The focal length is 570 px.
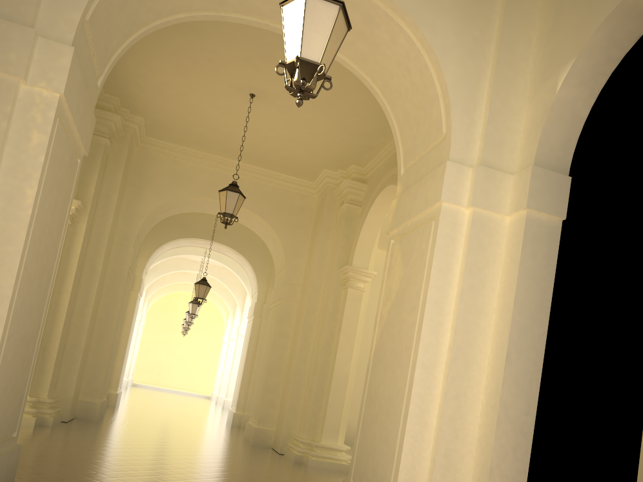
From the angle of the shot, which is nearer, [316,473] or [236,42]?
[236,42]

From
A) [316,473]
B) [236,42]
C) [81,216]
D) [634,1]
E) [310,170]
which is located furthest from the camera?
[310,170]

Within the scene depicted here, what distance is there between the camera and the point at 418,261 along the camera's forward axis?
6000 mm

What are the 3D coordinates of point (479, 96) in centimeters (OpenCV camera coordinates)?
(163, -147, 616)

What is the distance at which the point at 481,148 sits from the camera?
5.96 m

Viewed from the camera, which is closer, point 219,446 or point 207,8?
point 207,8

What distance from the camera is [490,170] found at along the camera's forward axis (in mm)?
5854

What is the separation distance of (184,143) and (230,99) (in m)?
2.85

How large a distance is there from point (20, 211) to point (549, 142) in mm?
4848

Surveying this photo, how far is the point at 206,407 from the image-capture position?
24.2m

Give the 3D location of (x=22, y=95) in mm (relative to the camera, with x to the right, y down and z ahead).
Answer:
(-2480, -1191, 4960)

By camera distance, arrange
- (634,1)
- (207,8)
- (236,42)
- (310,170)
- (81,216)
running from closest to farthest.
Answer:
(634,1), (207,8), (236,42), (81,216), (310,170)

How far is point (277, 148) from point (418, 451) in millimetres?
8895

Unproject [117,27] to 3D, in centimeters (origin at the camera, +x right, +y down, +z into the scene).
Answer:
(-207, -214, 619)

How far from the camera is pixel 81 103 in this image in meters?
5.72

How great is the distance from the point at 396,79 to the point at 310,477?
656 centimetres

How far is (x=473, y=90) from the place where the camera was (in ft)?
20.2

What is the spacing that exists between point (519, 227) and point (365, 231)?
658 cm

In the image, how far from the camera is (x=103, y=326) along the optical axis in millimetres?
12615

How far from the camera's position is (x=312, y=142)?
12294 mm

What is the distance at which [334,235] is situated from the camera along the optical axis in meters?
13.3

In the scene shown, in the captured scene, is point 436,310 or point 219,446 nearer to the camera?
point 436,310

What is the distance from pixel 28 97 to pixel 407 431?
14.5ft
